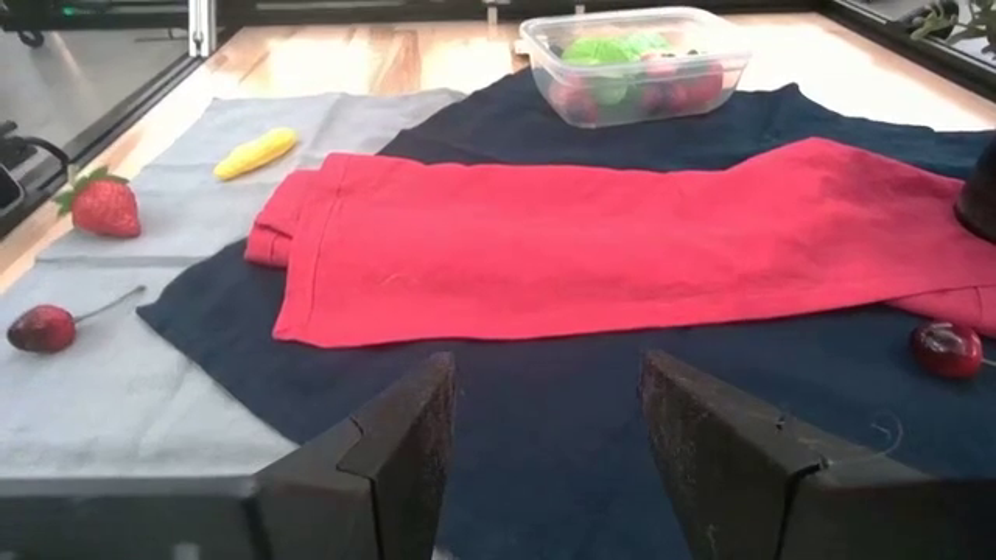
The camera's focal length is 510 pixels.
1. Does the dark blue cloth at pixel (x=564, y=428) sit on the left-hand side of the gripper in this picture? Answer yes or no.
no
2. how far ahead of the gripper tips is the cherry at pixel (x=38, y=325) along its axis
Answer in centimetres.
10.5 cm
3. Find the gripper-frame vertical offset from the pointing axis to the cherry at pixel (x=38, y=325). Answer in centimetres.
down 3.9 cm
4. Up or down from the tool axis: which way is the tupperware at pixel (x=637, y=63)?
up
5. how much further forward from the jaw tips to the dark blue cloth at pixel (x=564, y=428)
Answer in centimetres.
6.4 cm
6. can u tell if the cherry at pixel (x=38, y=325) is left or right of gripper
left
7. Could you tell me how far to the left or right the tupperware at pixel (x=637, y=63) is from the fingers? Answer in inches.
right 3.4 in
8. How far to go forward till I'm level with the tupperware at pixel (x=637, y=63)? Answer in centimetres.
29.2 cm
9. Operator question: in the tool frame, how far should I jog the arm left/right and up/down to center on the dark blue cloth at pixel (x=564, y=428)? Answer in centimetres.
right 1.3 cm; down 6.2 cm
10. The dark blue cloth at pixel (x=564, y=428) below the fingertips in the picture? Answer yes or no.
yes
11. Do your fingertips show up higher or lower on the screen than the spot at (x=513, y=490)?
higher
